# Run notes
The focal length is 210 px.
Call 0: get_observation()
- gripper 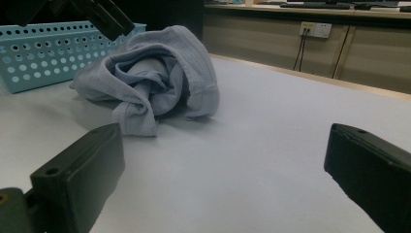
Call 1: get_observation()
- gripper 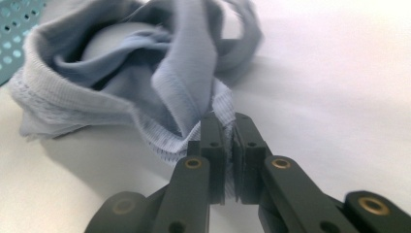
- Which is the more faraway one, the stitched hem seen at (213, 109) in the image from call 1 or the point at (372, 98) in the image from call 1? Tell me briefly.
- I'd go with the point at (372, 98) in the image from call 1.
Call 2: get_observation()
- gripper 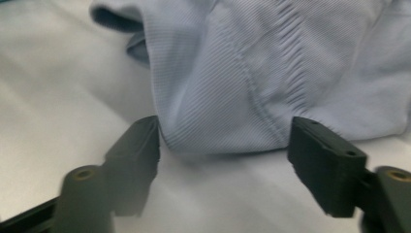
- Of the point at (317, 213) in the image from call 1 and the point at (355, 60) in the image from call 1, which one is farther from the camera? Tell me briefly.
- The point at (355, 60) in the image from call 1 is the farther one.
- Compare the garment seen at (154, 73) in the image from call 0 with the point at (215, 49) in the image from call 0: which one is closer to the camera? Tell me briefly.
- Closer: the garment seen at (154, 73) in the image from call 0
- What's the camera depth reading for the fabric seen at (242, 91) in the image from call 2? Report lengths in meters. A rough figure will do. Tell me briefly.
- Approximately 0.12 m.
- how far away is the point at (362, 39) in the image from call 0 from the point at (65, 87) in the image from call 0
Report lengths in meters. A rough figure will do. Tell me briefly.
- Roughly 1.43 m in a straight line.
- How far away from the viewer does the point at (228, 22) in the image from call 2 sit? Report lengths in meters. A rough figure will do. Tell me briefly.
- That's 0.11 m.
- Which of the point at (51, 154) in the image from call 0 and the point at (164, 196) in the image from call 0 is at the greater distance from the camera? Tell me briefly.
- The point at (51, 154) in the image from call 0.
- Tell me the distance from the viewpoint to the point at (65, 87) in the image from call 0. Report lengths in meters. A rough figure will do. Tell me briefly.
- That's 0.37 m.
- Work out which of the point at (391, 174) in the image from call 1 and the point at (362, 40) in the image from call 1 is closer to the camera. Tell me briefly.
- The point at (391, 174) in the image from call 1 is closer to the camera.
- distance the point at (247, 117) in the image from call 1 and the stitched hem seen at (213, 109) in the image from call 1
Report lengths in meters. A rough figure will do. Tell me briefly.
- Looks like 0.02 m.
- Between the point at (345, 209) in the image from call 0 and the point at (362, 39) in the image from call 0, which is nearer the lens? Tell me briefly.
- Pretty sure it's the point at (345, 209) in the image from call 0.
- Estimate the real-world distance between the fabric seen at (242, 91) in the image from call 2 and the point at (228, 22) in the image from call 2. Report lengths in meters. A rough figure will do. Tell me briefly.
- Roughly 0.04 m in a straight line.
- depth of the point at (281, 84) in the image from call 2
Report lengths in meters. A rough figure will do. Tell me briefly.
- Roughly 0.12 m from the viewpoint.
